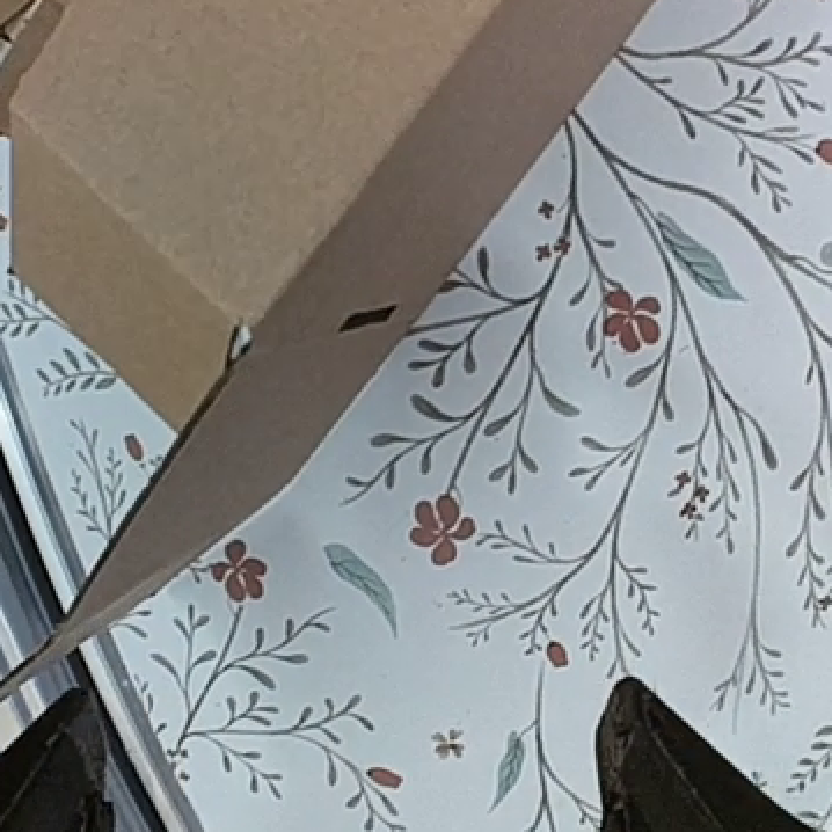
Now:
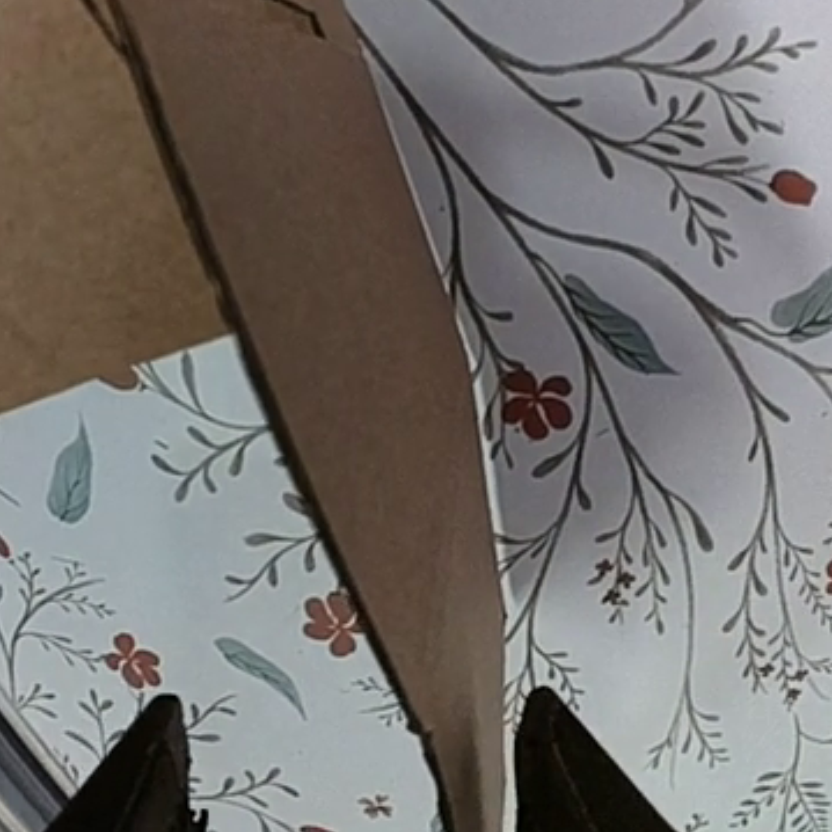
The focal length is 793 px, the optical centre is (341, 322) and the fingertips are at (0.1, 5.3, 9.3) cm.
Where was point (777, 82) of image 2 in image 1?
[819, 72]
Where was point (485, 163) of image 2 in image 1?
[599, 122]
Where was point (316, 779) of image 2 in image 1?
[394, 709]
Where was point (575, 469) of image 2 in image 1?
[661, 381]
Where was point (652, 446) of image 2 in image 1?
[726, 364]
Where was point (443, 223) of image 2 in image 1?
[564, 168]
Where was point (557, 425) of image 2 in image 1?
[647, 340]
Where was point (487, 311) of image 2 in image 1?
[596, 239]
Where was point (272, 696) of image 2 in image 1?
[368, 609]
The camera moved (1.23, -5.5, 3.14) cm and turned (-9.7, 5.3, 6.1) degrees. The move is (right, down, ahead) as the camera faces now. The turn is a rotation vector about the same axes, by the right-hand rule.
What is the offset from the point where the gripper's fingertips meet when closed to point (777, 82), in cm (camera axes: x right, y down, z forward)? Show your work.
In image 1: (819, 72)
Lens distortion: too large to triangulate
Estimated depth ≈ 12.8 cm
Right of the camera ≈ 8.1 cm
Down from the camera ≈ -4.5 cm
Offset = (right, down, depth) − fingertips = (8.1, -4.5, 12.8) − (0.1, 5.3, 9.3) = (8.0, -9.8, 3.5) cm
Between the fingers? no
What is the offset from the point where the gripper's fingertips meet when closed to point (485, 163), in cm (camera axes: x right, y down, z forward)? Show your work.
In image 1: (599, 122)
Lens distortion: large, but it mostly cancels out here
Corrected for the turn = (599, 122) rotated by (9.7, -5.3, -6.1) degrees = (503, -45)
Disparity in y = -45 − 163 = -208 px
Pixels from centre = -45 − 322 = -367 px
Depth = (focal length × move down − pixels from centre × move ahead) / disparity = (793 × (-5.5) − (-367) × 3.14) / (-208) = (-4361.5 − (-1152.38)) / (-208) = -3209.12 / (-208) = 15.4 cm
Right of the camera ≈ 2.9 cm
Down from the camera ≈ -3.2 cm
Offset = (right, down, depth) − fingertips = (2.9, -3.2, 15.4) − (0.1, 5.3, 9.3) = (2.8, -8.5, 6.1) cm
Between the fingers? no
